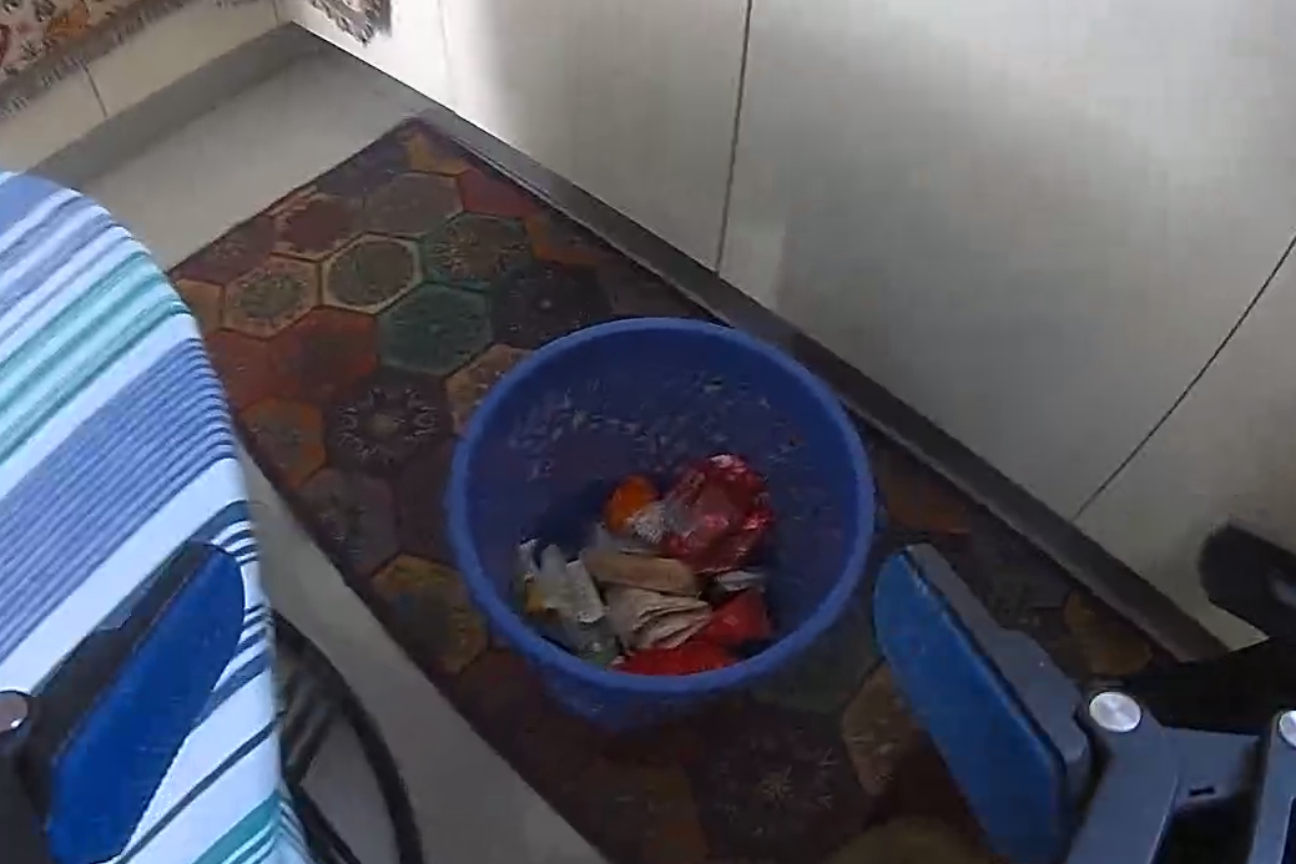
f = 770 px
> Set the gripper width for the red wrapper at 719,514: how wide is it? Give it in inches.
3.1 in
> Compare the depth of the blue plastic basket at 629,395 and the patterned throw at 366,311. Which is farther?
the patterned throw
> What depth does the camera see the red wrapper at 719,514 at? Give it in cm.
55.6 cm
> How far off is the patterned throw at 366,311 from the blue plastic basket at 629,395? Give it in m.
0.416 m
